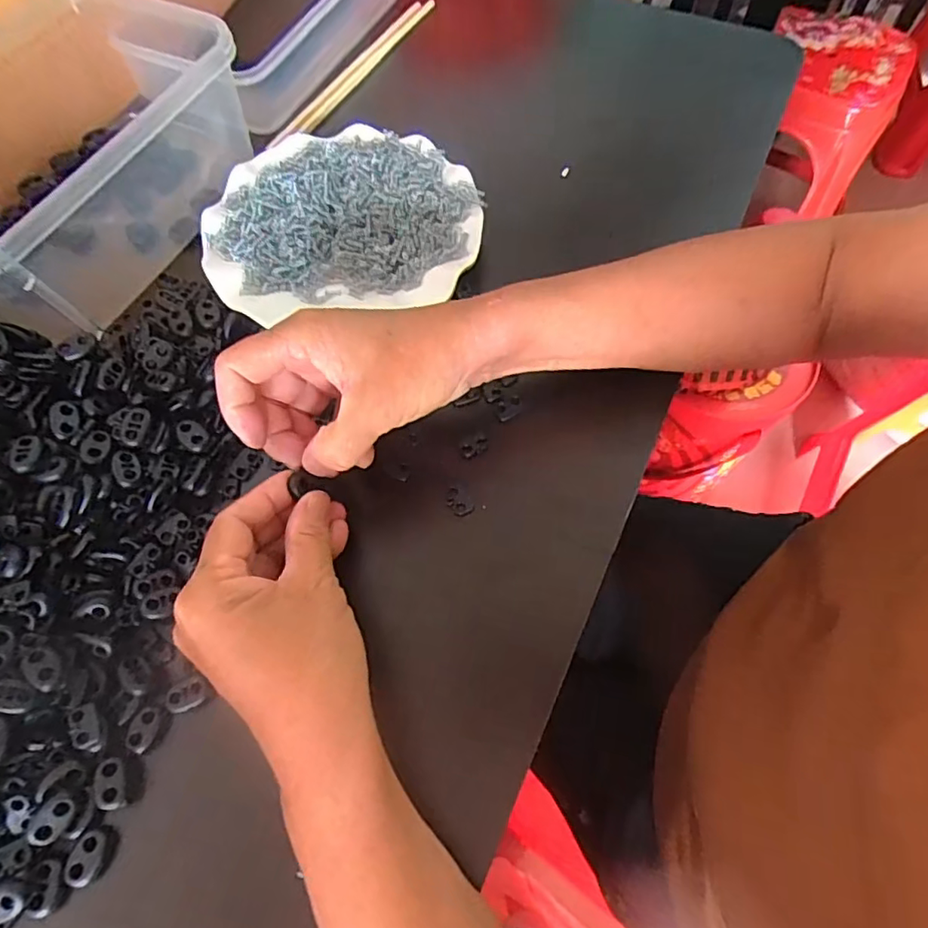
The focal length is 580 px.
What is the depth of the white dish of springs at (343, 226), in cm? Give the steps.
Edges: (201, 242), (485, 202)
True size ≈ 19.8 cm
Apparent size = √((485 − 201)² + (242 − 202)²) = 287 px
Distance from the camera = focal length × true size ÷ apparent size = 580 × 19.8 ÷ 287 = 40.0 cm
